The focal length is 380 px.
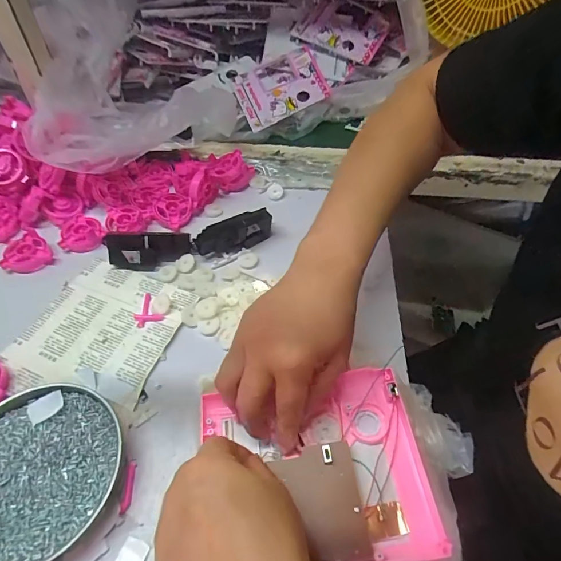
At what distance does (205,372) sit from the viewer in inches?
14.80

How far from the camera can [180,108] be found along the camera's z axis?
17.37 inches

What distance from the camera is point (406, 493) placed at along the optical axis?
275 millimetres

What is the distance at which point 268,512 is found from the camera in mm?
200

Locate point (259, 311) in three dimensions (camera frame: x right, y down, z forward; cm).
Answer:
(-1.5, 2.3, 28.2)

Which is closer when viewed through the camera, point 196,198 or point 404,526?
point 404,526

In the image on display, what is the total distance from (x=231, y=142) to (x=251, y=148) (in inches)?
1.35

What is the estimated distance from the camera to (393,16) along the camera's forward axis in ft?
2.137

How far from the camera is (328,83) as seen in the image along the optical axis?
2.103ft

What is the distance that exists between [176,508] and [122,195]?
0.415m

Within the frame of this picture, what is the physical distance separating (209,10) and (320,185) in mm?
386

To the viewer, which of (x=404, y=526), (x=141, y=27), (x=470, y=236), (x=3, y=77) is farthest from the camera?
(x=470, y=236)

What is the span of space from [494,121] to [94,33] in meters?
0.537

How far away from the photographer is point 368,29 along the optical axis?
0.653 m

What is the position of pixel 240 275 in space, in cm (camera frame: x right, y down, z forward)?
(-4.6, -0.6, 44.0)

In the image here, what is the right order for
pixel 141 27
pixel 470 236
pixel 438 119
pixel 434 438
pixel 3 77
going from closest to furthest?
pixel 434 438 < pixel 438 119 < pixel 3 77 < pixel 141 27 < pixel 470 236

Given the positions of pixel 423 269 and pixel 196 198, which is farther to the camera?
pixel 423 269

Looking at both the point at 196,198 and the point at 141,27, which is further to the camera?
the point at 141,27

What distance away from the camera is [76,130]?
485 millimetres

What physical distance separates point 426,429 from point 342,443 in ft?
0.236

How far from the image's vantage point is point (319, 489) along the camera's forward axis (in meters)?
0.276

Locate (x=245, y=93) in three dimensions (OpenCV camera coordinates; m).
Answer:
(-0.057, -0.307, 0.628)

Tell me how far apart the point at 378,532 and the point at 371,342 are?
0.601 ft
